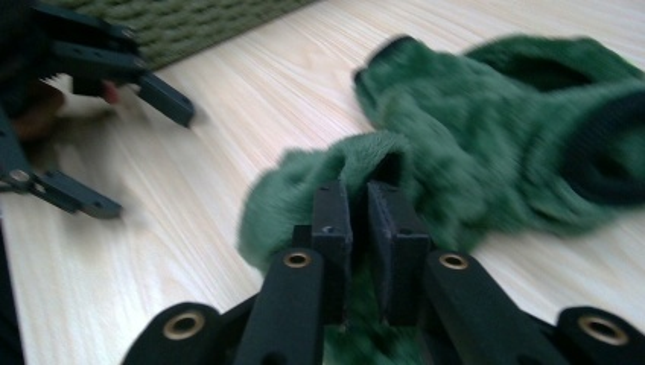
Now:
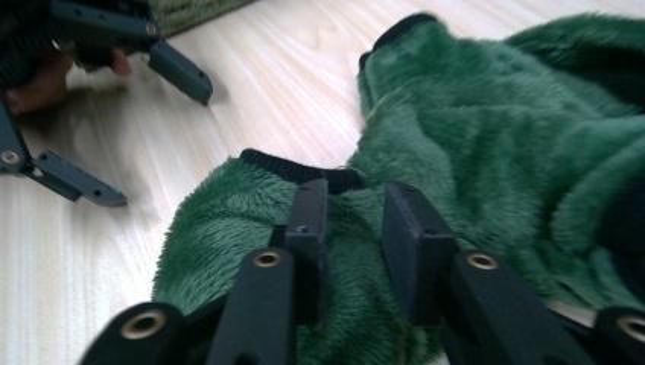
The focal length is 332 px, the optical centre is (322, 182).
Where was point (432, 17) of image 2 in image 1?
[412, 38]
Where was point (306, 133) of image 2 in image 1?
[312, 134]
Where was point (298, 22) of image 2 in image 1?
[290, 47]
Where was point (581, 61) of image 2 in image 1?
[518, 69]
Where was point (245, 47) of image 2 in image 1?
[246, 69]
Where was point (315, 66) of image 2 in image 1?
[310, 82]
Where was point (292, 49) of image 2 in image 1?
[288, 69]
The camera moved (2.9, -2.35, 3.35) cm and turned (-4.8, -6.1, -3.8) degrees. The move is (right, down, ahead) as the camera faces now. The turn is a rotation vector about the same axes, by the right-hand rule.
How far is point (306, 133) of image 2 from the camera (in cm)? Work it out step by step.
Match in image 1: (312, 134)
Lens distortion: small
Corrected for the turn = (312, 134) rotated by (4.8, 6.1, 3.8) degrees = (352, 106)
Disparity in x = 352 - 306 = 46 px
Pixels from centre = 352 - 322 = 30 px
Depth = (focal length · move right - pixels from centre · move ahead) / disparity = (332 · 2.9 - 30 · 3.35) / 46 = (962.8 - 100.5) / 46 = 862.3 / 46 = 18.7 cm
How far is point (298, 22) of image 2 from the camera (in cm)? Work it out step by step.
Match in image 1: (290, 47)
Lens distortion: small
Corrected for the turn = (290, 47) rotated by (4.8, 6.1, 3.8) degrees = (335, 13)
Disparity in x = 335 - 298 = 37 px
Pixels from centre = 335 - 322 = 13 px
Depth = (focal length · move right - pixels from centre · move ahead) / disparity = (332 · 2.9 - 13 · 3.35) / 37 = (962.8 - 43.55) / 37 = 919.25 / 37 = 24.8 cm
